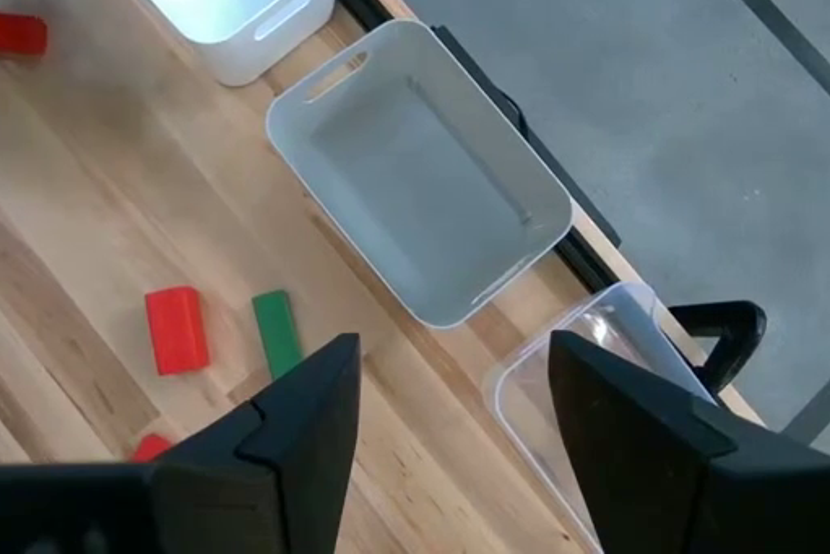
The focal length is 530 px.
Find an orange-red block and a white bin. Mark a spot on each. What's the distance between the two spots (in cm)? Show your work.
Orange-red block: at (171, 304), depth ~ 37.7 cm
White bin: at (442, 197), depth ~ 43.9 cm
Difference across the image ~ 21.6 cm
Depth difference = 43.9 - 37.7 = 6.2 cm
Straight-line distance = sqrt(difference across the image**2 + depth difference**2) = sqrt(21.6**2 + 6.2**2) = 22.5 cm
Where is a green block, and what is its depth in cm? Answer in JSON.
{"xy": [280, 340], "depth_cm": 39.6}
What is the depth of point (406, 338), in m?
0.422
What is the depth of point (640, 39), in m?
1.484
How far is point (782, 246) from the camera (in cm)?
143.2
